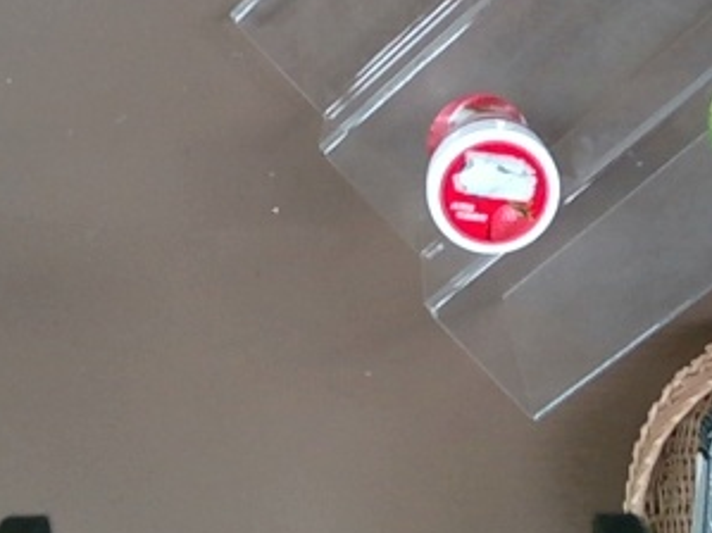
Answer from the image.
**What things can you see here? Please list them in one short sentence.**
There is a red container with a white-rimmed lid, a clear tiered stand, part of a wicker basket, a sliver of something green and two dark gripper tips on a brown surface.

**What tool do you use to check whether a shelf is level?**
A spirit level

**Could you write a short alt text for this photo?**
Overhead view of a red, strawberry-decorated container on a clear stepped stand, with a wicker basket at the corner.

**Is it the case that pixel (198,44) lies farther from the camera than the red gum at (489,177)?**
Yes.

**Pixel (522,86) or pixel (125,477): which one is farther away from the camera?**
It's pixel (125,477).

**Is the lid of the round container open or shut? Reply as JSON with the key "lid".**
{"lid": "shut"}

